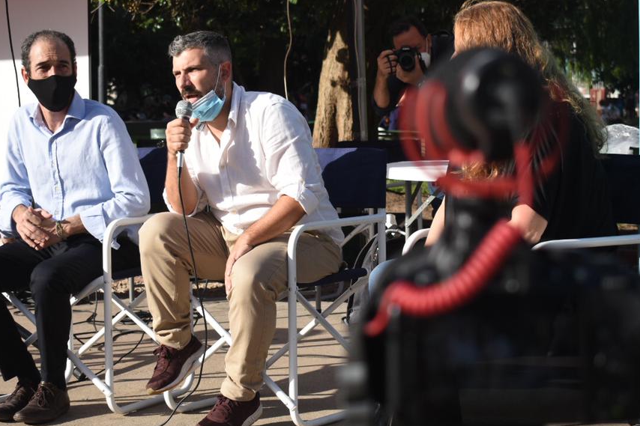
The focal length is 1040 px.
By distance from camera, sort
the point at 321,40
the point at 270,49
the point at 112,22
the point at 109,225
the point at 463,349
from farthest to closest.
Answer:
1. the point at 112,22
2. the point at 321,40
3. the point at 270,49
4. the point at 109,225
5. the point at 463,349

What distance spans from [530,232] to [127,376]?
105 inches

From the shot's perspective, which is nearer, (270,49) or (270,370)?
(270,370)

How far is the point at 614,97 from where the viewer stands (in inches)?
1836

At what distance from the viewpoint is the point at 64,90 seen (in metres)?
4.75

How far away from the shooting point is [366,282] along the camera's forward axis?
4.35 m

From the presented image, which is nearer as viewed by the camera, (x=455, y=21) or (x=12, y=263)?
(x=455, y=21)

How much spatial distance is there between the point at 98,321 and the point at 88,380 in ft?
4.96

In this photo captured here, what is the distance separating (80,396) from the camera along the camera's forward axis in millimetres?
4799

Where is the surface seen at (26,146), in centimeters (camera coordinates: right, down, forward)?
(-137, -31, 486)

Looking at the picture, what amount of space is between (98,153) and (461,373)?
3690 mm

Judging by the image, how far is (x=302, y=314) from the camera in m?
6.79

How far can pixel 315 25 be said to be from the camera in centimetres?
1455

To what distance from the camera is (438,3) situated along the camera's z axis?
11.7m

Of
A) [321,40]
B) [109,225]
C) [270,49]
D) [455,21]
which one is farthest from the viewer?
[321,40]

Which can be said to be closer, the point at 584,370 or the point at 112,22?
the point at 584,370

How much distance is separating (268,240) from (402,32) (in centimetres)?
283

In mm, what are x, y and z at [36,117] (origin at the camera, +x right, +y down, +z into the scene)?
(-1318, -442, 4851)

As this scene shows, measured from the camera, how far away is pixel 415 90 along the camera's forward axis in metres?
1.33

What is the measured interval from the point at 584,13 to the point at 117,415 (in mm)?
15159

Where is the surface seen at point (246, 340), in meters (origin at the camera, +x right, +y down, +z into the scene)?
(-0.28, 0.48, 3.95)

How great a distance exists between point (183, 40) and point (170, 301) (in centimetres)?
110

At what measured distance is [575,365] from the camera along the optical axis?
1315 millimetres
